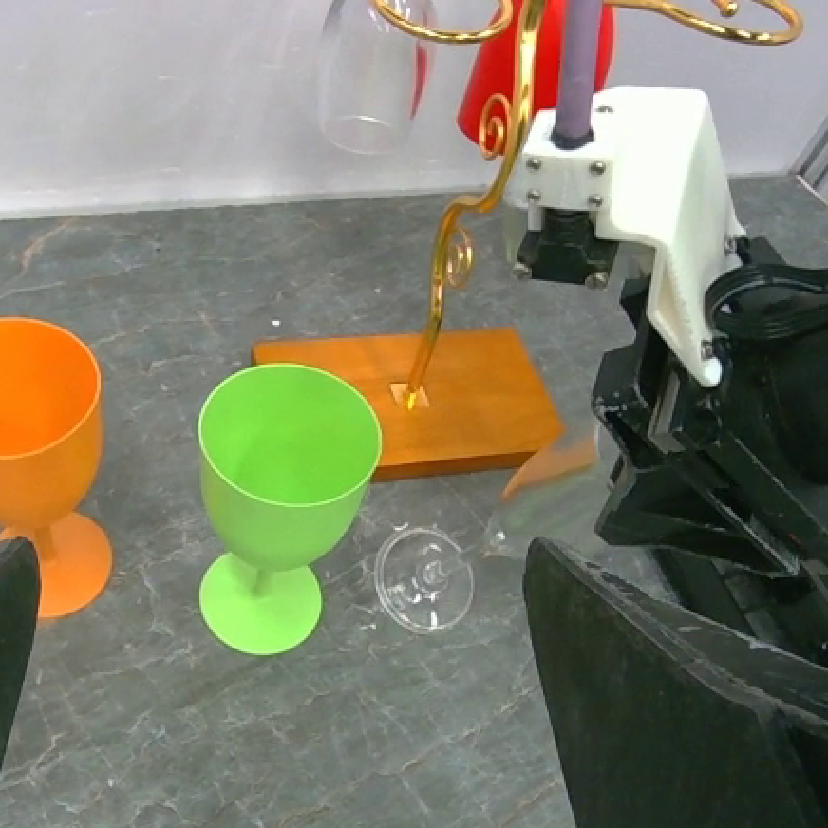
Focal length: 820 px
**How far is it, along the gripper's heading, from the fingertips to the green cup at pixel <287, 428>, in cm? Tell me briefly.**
Around 19.8 centimeters to go.

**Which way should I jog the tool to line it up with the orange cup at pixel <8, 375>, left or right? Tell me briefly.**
Left, judging by the image.

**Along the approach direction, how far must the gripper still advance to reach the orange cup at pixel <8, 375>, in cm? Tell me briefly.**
21.3 centimeters from the fingertips.

